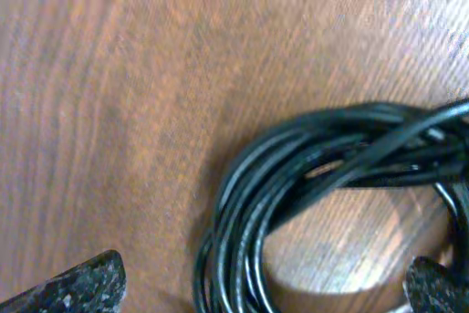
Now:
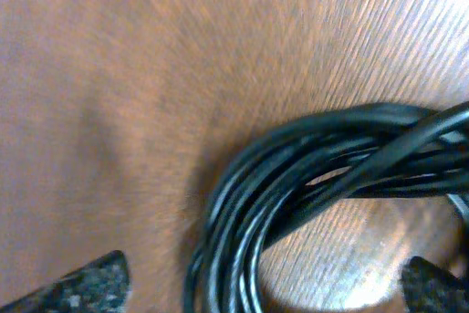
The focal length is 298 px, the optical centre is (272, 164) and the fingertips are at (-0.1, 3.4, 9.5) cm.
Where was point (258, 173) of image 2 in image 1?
[263, 165]
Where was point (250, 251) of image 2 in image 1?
[255, 236]
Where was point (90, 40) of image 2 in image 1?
[113, 42]
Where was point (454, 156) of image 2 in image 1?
[436, 151]
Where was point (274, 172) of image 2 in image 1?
[277, 163]
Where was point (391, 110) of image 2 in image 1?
[383, 109]
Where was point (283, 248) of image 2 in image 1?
[285, 234]
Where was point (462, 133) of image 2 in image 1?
[445, 131]
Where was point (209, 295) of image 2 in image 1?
[217, 276]
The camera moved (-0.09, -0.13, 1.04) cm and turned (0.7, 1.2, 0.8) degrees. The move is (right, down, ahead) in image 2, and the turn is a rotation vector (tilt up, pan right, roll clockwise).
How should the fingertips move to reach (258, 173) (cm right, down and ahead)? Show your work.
Same point in image 1: (263, 165)
Lens distortion: small
Without the rotation = (263, 165) rotated by (-0.7, -1.2, -0.8) degrees = (257, 169)
Parallax in y = 169 - 173 = -4 px, too small to triangulate
Estimated depth ≈ 9.9 cm
Right of the camera = (x - centre x) · depth / focal length = (258 - 272) · 9.9 / 298 = -0.5 cm
Down from the camera = (y - centre y) · depth / focal length = (173 - 164) · 9.9 / 298 = 0.3 cm
Offset = (right, down, depth) - fingertips = (-0.5, 0.3, 9.9) - (-0.1, 3.4, 9.5) = (-0.4, -3.1, 0.4) cm
Between the fingers? no
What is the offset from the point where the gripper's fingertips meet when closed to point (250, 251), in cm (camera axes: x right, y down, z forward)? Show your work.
Same point in image 1: (255, 236)
Lens distortion: small
Without the rotation = (255, 236) rotated by (-0.7, -1.2, -0.8) degrees = (250, 240)
Parallax in y = 240 - 251 = -11 px
Pixels from centre = 240 - 164 = 76 px
Depth = (focal length · move down - pixels from centre · move ahead) / parallax = (298 · (-0.13) - 76 · 1.04) / (-11) = (-38.74 - 79.04) / (-11) = -117.78 / (-11) = 10.7 cm
Right of the camera = (x - centre x) · depth / focal length = (250 - 272) · 10.7 / 298 = -0.8 cm
Down from the camera = (y - centre y) · depth / focal length = (251 - 164) · 10.7 / 298 = 3.1 cm
Offset = (right, down, depth) - fingertips = (-0.8, 3.1, 10.7) - (-0.1, 3.4, 9.5) = (-0.7, -0.3, 1.2) cm
Between the fingers? maybe
